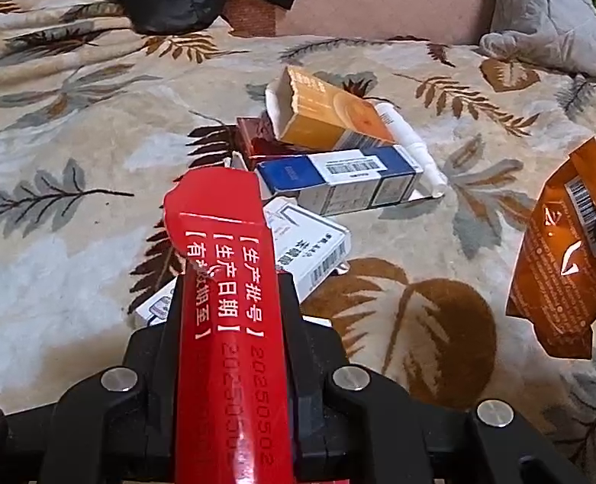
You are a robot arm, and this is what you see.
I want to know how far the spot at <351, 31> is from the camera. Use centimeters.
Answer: Roughly 68.4 cm
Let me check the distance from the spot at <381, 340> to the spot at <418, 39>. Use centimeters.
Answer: Roughly 64.6 cm
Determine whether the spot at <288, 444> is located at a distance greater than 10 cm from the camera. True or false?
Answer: False
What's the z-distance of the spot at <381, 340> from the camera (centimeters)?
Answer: Roughly 23.3 cm
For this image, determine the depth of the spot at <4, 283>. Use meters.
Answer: Roughly 0.217 m
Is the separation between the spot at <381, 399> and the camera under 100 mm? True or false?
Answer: True
